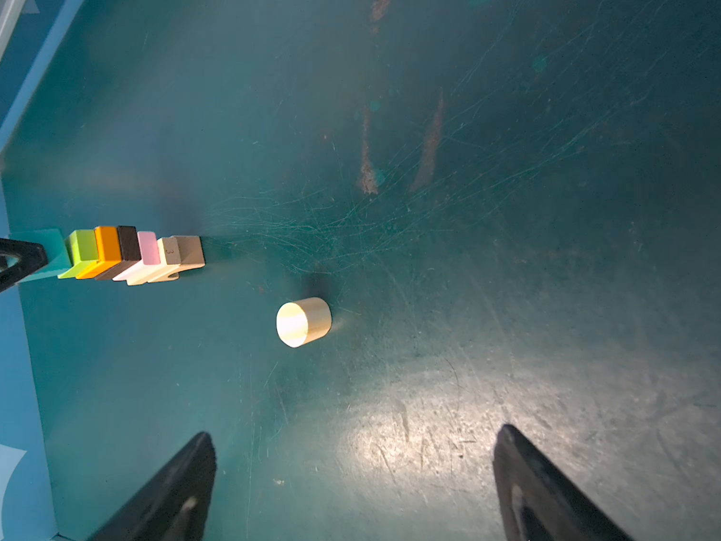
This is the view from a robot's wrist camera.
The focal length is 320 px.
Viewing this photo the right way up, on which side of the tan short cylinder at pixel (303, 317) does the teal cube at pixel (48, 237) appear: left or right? Left
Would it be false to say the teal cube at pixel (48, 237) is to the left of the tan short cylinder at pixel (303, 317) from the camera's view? No
